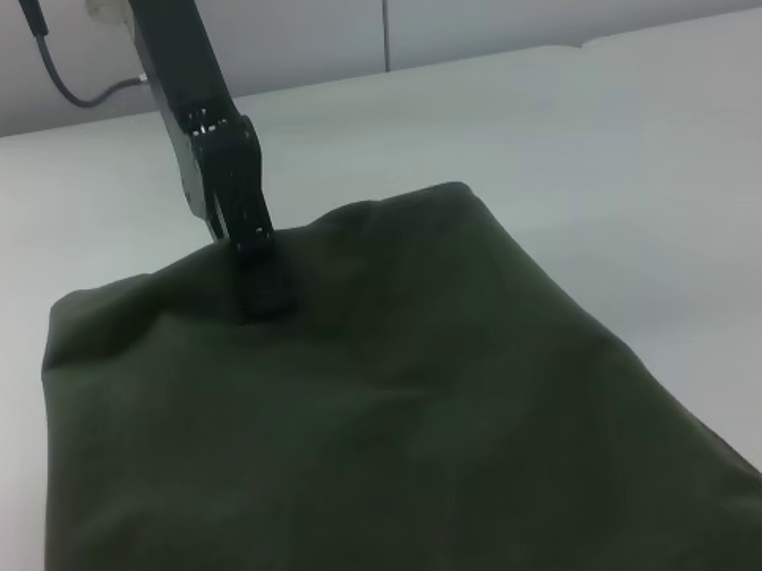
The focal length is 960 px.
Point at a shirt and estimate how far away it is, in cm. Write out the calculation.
Position in the image: (380, 438)
Opposite edges: (48, 412), (690, 412)
Size in pixels = 690 - 48 = 642 px
Actual size ~ 25.2 cm
Depth = focal length * actual size / size in pixels = 960 * 25.2 / 642 = 37.7 cm
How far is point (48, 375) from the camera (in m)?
0.417
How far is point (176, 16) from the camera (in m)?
0.389
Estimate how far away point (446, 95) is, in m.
0.732
